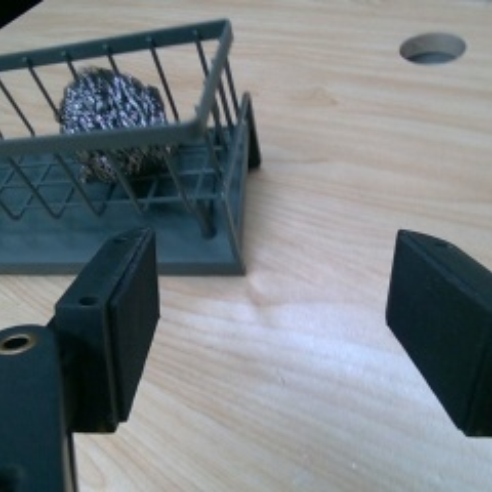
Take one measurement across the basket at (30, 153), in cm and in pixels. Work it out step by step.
Physical size ~ 13.2 cm
Opposite edges: (15, 53), (48, 270)
Size in the image = sqrt((48 - 15)**2 + (270 - 53)**2) = 219 px
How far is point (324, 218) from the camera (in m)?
0.268
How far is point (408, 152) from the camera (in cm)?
28.8
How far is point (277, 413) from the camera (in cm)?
20.3
